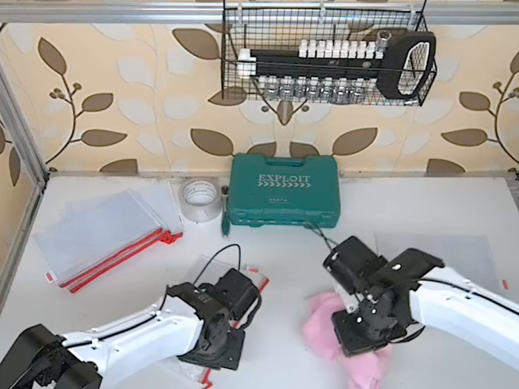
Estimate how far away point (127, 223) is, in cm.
115.9
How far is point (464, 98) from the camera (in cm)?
109.5
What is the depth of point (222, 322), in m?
0.66
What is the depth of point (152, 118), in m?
1.14
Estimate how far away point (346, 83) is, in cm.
87.8
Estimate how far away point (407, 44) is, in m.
0.82
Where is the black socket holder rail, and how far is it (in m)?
(312, 70), 0.857 m
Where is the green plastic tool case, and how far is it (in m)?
(265, 191), 1.135 m
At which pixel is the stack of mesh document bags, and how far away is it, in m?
(78, 250), 1.087 m
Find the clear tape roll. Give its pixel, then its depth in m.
(200, 200), 1.178 m
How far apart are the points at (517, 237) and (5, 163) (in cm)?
115.0
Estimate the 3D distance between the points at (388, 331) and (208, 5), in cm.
63.9
